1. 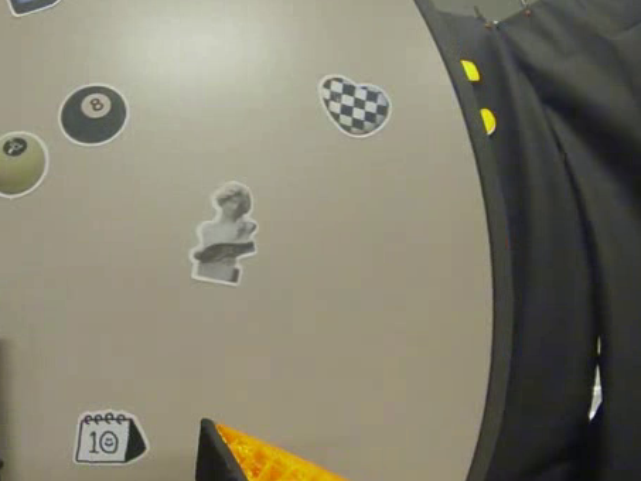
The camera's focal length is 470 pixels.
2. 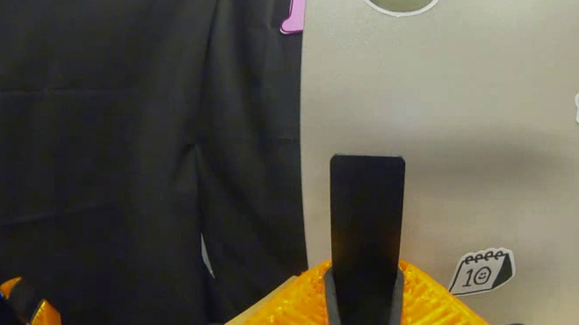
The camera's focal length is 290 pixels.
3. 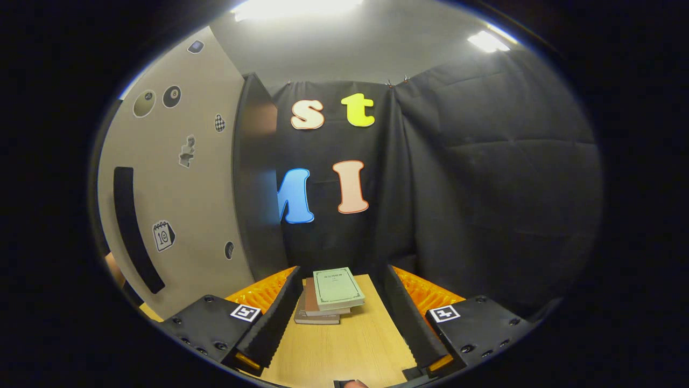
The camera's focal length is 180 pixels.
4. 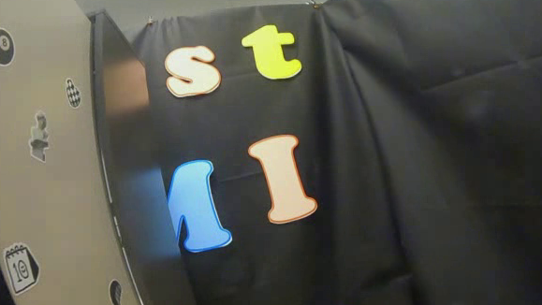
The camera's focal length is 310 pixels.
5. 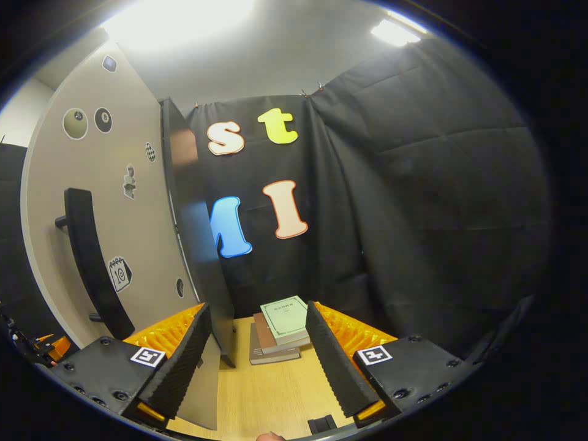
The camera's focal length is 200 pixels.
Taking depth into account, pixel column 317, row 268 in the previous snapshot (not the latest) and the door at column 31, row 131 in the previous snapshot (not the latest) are 886mm apart.
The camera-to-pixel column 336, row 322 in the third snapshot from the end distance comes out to 482mm.
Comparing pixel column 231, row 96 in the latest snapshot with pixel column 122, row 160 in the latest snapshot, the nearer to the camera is pixel column 122, row 160 in the latest snapshot.
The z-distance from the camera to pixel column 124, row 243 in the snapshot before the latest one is 380mm.
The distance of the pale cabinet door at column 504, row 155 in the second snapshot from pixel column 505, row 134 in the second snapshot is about 14mm.
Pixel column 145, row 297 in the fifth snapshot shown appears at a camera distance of 183mm.
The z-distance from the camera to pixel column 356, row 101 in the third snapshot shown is 893mm.
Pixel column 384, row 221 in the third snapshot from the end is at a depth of 884mm.
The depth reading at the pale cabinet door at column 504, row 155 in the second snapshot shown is 131mm.
